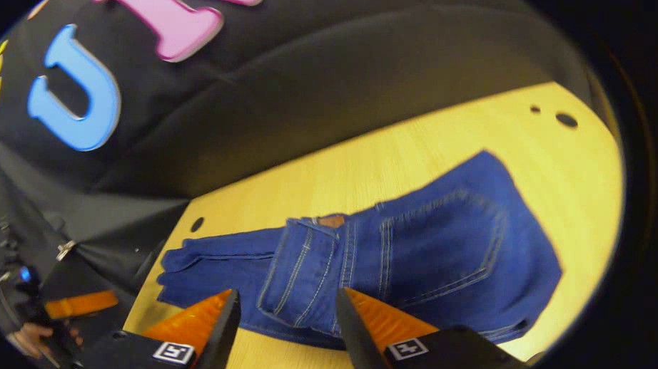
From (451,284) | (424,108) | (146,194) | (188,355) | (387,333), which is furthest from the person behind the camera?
(146,194)

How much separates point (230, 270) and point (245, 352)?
165 mm

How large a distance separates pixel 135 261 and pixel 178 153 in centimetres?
56.0

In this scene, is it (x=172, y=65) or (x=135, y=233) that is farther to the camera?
(x=135, y=233)

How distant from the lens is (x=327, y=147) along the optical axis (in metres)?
0.459

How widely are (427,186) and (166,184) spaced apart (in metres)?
0.588

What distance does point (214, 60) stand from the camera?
269 millimetres

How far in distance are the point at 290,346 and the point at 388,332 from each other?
0.607 ft

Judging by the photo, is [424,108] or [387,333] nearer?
[387,333]

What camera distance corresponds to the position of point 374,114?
38.8 cm

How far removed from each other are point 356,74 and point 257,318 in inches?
16.62

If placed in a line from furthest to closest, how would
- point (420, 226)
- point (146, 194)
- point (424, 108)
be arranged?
point (146, 194), point (424, 108), point (420, 226)

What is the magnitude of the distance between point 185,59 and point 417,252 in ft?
1.421

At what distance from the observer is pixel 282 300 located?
229mm

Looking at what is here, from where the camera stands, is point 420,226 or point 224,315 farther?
point 420,226

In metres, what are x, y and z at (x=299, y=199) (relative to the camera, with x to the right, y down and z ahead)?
(-0.051, 0.030, 0.394)

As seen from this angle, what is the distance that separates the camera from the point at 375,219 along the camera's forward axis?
278 millimetres

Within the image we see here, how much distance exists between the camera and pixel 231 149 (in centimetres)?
43.0

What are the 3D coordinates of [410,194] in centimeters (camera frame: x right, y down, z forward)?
(10.6, 1.3, 28.2)

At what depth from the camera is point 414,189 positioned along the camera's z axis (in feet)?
0.944

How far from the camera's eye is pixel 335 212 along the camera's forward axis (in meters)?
0.334

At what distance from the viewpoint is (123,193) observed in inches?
18.64

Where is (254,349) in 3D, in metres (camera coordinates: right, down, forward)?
(-0.079, 0.236, 0.204)
